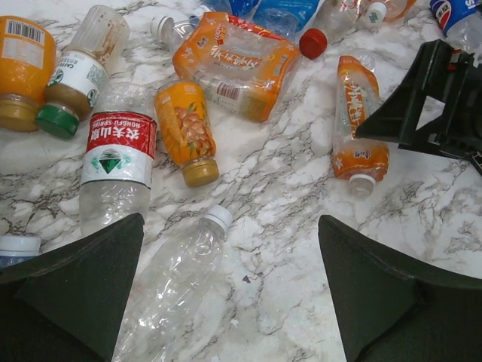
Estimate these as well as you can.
(1) Estimate how far the orange bottle near (27, 45) sits to the left or right of the gripper tips. Give it in centimeters.
Solution: 23.0 cm to the left
(2) How far forward must the end effector still travel before its fingertips come level with the orange bottle near (27, 45) (centimeters)?
Solution: 24.1 cm
